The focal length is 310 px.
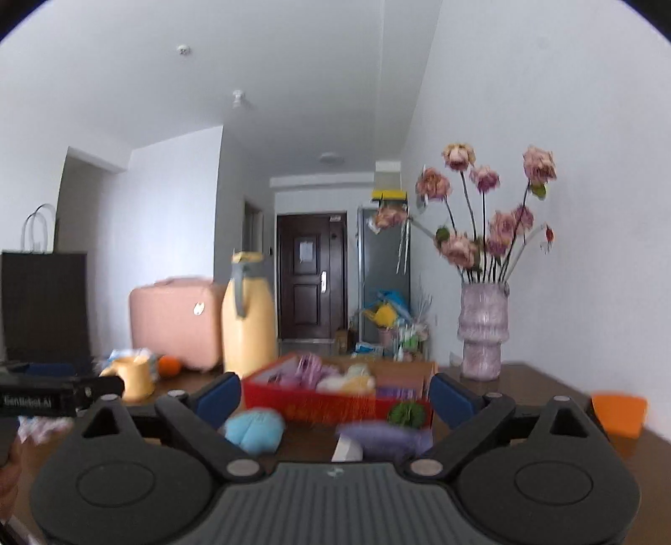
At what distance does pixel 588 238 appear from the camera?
50.5 centimetres

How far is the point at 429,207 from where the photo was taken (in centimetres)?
223.7

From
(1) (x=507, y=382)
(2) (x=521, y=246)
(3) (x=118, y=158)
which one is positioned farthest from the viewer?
(3) (x=118, y=158)

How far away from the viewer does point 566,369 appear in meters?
0.596

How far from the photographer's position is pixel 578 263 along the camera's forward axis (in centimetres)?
55.5

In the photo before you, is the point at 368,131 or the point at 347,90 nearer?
the point at 347,90

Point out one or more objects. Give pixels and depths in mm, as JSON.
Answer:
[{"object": "green ball", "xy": [406, 413], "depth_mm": 424}, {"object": "purple plush", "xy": [384, 438], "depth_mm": 362}]

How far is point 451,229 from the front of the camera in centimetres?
171.0

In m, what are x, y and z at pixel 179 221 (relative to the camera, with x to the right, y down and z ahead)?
(-1.639, -0.839, 2.876)

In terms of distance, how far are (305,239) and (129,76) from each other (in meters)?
3.677

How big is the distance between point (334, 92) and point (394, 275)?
6.366 ft

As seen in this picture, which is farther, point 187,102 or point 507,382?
point 187,102

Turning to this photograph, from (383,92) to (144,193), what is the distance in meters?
2.725

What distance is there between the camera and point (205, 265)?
2.890 m

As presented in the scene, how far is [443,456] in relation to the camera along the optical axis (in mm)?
60

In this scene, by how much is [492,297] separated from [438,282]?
4.613 ft

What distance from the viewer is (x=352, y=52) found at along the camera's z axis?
5.658 ft

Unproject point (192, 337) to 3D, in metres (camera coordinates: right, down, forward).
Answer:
(-0.382, 0.091, 0.762)
